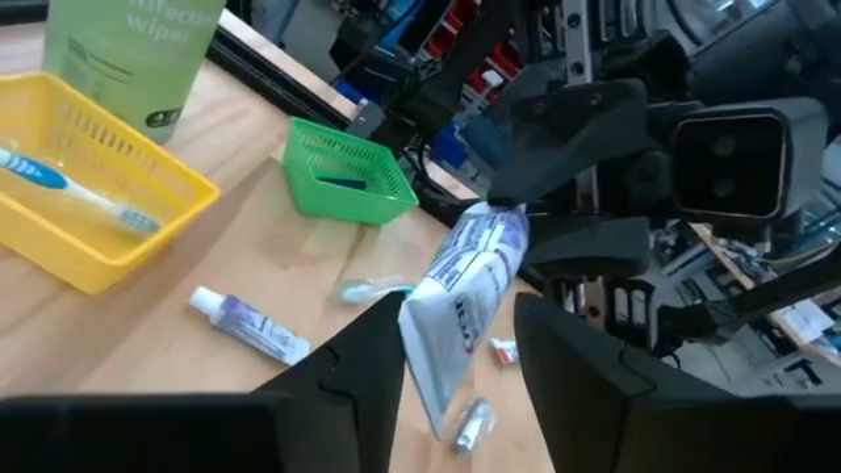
Which vertical rule-of-thirds line is the white mini tube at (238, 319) farther from: right or left?
right
Compared with the spot now at the image centre, does the white mini tube slip out of the picture later or earlier when the camera turns right?
earlier
